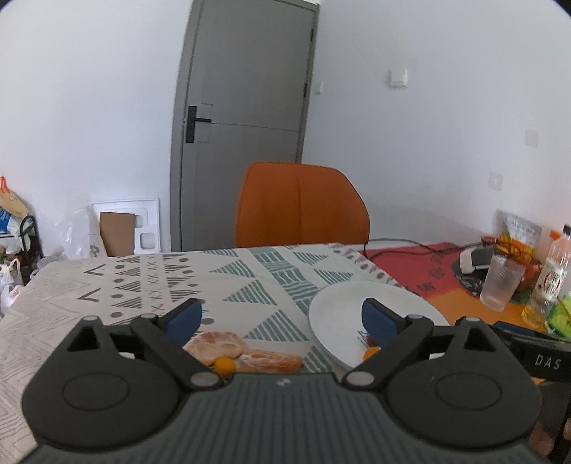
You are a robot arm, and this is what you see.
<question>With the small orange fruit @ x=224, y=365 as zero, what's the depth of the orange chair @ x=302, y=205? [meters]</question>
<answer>0.63 metres</answer>
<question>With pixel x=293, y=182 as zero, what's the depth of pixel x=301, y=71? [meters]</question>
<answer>0.71 metres</answer>
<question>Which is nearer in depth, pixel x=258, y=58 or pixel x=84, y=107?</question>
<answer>Pixel x=84, y=107</answer>
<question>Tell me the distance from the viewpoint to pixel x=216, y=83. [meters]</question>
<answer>1.39 metres</answer>
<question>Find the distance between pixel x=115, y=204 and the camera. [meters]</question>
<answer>1.40 metres</answer>
